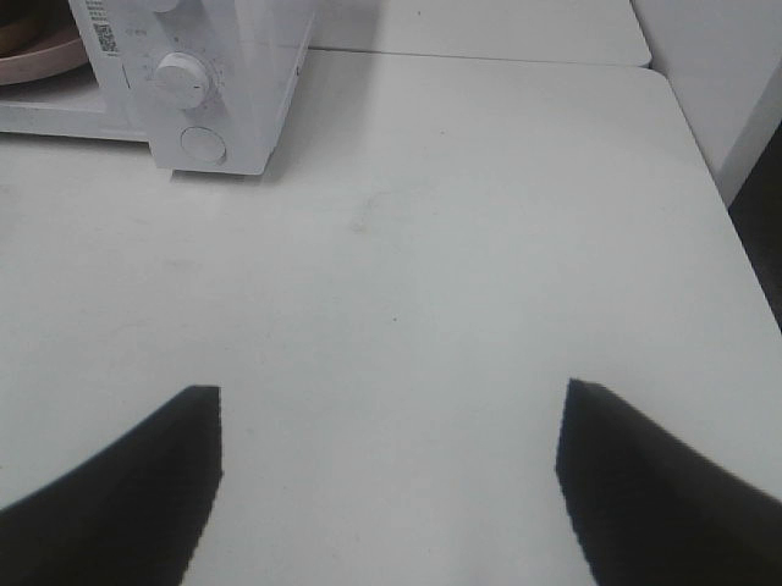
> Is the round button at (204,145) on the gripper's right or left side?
left
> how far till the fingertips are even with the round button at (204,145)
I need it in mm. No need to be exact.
407 mm
